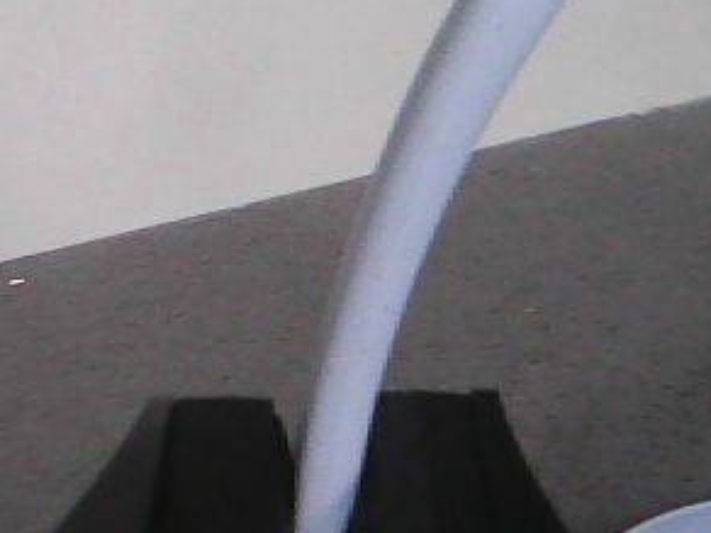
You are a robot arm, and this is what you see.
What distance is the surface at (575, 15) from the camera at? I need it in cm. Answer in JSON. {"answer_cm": 67.9}
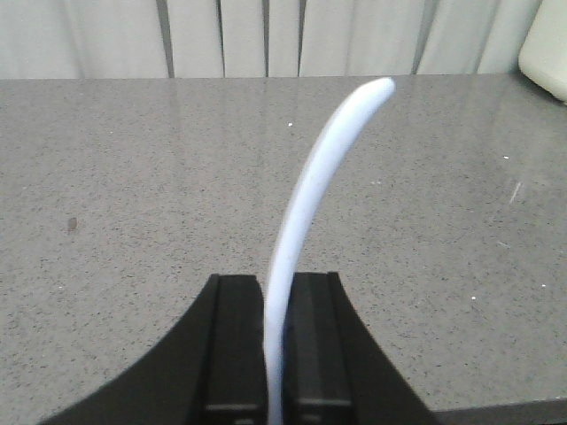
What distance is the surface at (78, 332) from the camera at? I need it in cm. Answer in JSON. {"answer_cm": 39.7}
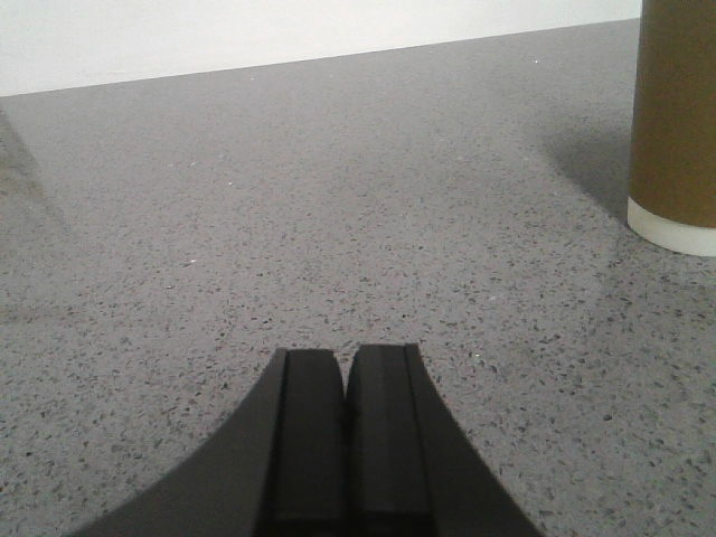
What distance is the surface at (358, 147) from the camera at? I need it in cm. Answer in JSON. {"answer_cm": 41.7}
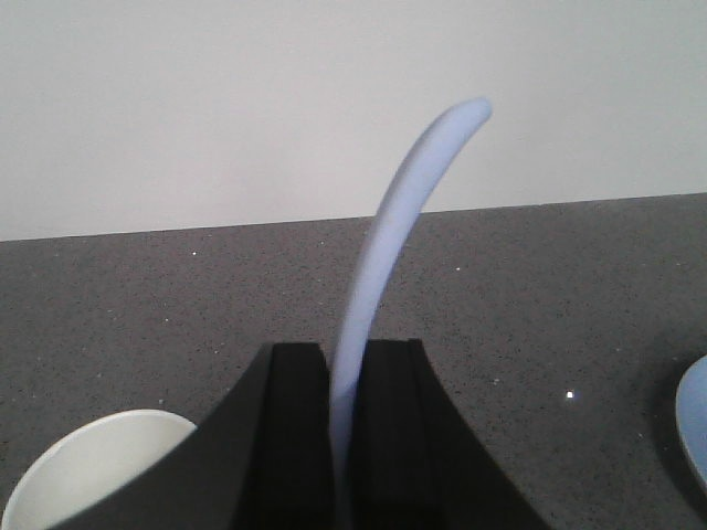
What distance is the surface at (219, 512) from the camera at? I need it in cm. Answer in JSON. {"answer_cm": 6.1}
